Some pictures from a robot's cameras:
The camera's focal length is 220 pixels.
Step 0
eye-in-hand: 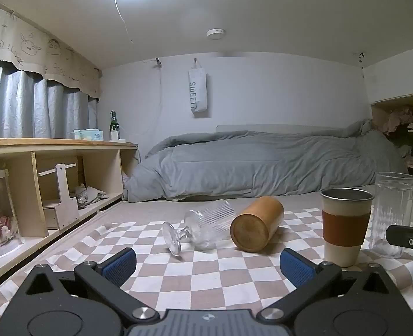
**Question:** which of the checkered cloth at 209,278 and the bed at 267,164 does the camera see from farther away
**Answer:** the bed

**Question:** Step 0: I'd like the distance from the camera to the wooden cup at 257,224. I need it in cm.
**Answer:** 32.7 cm

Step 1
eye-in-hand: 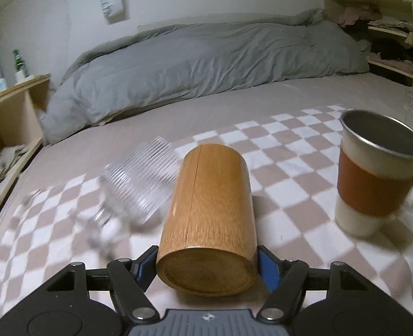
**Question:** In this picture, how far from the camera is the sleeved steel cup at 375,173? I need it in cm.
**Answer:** 12.3 cm

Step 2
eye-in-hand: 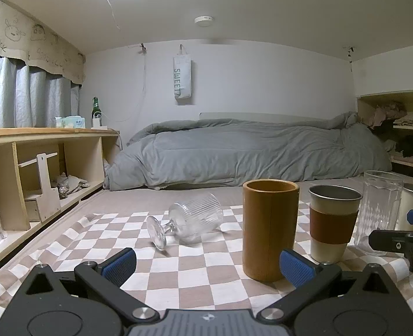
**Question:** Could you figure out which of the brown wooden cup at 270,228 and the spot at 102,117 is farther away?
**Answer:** the spot at 102,117

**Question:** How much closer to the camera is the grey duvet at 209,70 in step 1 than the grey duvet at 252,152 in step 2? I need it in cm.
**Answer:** 27.7 cm

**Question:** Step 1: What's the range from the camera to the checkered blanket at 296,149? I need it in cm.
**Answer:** 30.4 cm

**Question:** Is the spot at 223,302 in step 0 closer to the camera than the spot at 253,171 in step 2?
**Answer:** yes

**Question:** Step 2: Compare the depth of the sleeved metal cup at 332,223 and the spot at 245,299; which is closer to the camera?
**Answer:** the spot at 245,299

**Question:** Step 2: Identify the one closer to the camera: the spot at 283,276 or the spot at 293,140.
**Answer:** the spot at 283,276

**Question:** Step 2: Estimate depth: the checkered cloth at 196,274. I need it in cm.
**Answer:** 26.7 cm

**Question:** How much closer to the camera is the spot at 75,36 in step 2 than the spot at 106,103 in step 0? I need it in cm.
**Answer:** 46.2 cm

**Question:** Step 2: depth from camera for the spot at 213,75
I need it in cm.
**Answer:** 143.6 cm

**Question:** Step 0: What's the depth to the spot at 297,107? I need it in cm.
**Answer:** 148.5 cm

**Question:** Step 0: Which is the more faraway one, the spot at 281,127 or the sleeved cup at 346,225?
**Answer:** the spot at 281,127

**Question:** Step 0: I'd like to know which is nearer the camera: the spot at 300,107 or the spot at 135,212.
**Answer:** the spot at 135,212

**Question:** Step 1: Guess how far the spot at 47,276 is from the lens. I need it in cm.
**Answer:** 17.4 cm

